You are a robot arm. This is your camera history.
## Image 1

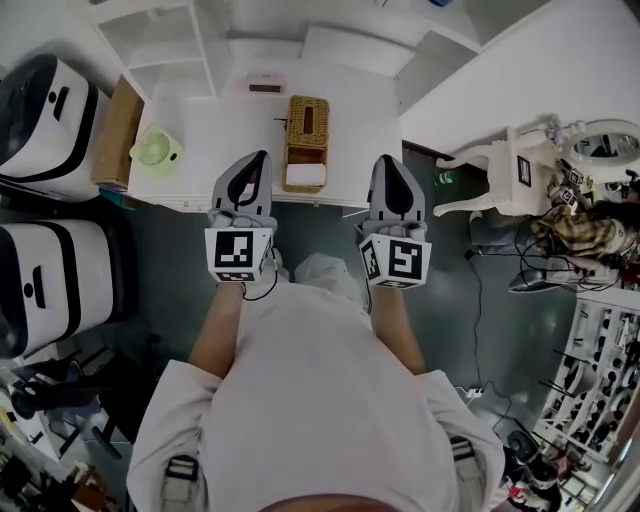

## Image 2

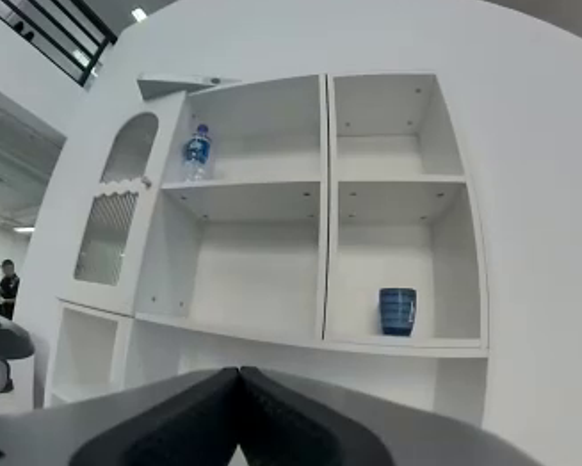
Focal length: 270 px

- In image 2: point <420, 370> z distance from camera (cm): 61.8
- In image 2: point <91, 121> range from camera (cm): 142.2
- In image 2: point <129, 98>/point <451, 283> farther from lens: point <129, 98>
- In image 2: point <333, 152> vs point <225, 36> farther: point <225, 36>
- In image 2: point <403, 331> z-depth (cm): 51.7
